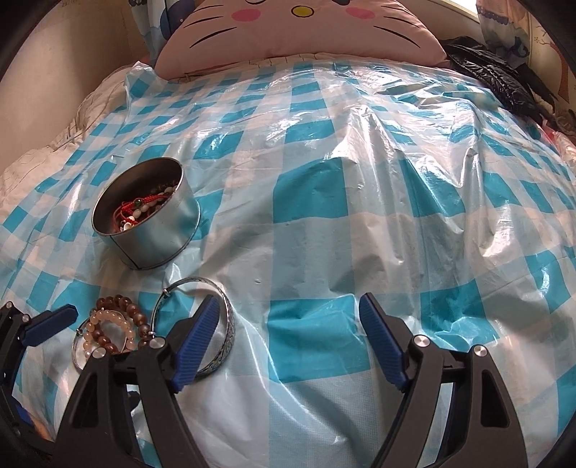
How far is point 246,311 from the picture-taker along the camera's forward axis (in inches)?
5.31

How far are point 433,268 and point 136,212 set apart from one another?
0.25 m

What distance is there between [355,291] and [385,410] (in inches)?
2.96

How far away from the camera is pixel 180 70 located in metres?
0.56

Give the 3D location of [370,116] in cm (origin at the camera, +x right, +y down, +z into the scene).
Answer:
(9.3, -14.3, 21.3)

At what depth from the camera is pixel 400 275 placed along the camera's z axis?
0.13 metres

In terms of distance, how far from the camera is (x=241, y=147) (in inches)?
9.30

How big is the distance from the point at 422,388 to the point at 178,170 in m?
0.22

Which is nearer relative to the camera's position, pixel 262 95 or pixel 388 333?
pixel 388 333

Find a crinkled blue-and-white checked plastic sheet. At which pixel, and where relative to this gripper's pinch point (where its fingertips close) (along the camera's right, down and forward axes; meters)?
(324, 201), offset (0.024, -0.066, 0.030)

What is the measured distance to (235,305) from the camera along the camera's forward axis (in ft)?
0.45

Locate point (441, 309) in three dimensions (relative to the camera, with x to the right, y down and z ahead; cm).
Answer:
(10.4, 4.7, 12.0)

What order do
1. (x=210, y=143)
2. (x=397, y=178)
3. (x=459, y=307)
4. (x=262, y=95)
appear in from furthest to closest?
(x=262, y=95) > (x=210, y=143) > (x=397, y=178) > (x=459, y=307)

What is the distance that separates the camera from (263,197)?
177 mm

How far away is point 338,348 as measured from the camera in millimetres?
100

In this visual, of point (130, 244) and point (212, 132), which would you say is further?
point (212, 132)

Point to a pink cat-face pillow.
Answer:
[298,32]

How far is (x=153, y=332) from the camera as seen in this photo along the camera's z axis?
12.0 cm

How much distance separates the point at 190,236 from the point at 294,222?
91 millimetres
